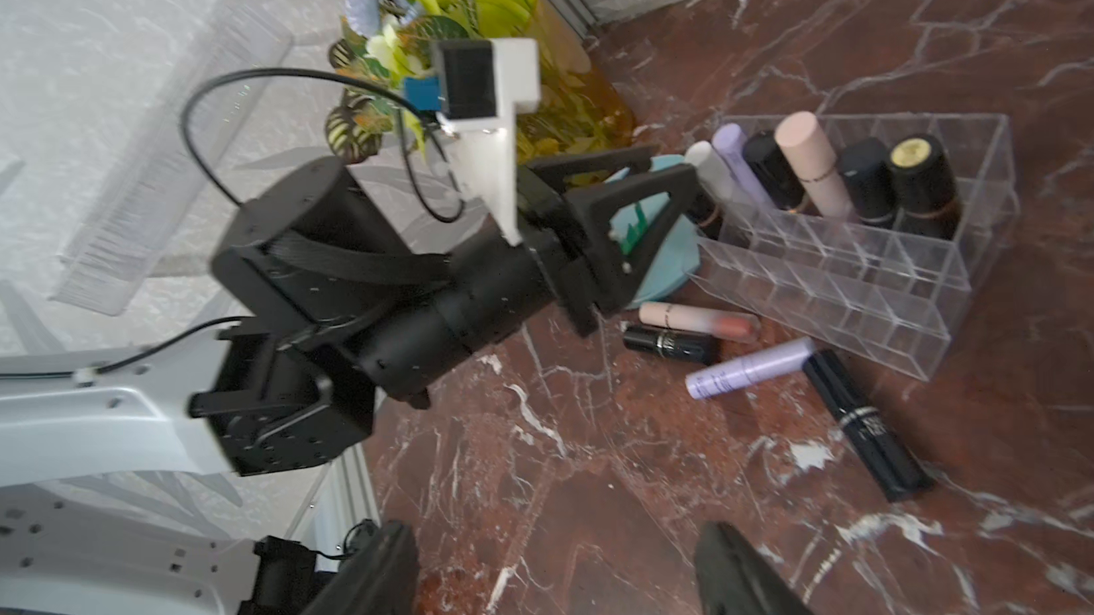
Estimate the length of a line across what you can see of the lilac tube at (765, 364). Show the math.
Actual size ≈ 8.1 cm
Endpoints: (687, 389), (815, 349)
Size in the image = √((815 - 687)² + (389 - 349)²) = 134 px
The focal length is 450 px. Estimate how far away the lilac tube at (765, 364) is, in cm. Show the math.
Distance from the camera = focal length × actual size / size in the image = 450 × 8.1 / 134 = 27.2 cm
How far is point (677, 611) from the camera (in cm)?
27.0
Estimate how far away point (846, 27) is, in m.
0.355
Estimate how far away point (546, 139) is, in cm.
51.6
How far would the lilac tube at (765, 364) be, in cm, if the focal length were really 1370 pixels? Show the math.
Distance from the camera = focal length × actual size / size in the image = 1370 × 8.1 / 134 = 82.8 cm
